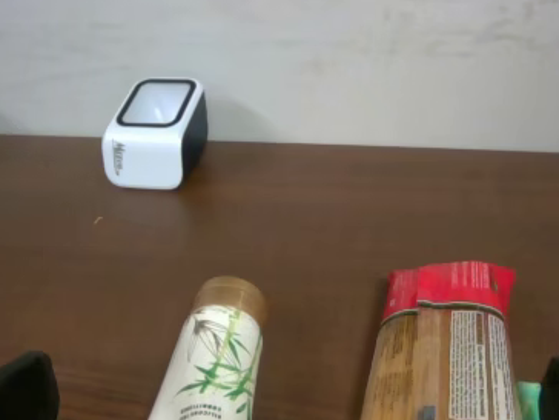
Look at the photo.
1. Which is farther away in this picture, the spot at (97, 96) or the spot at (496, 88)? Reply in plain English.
the spot at (97, 96)
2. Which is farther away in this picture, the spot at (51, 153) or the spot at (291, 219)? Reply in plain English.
the spot at (51, 153)
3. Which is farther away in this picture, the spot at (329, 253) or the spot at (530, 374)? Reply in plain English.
the spot at (329, 253)
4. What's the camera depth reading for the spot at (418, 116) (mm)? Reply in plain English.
I'd estimate 587 millimeters.
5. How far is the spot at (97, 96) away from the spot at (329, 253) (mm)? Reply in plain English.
roughly 408 millimeters
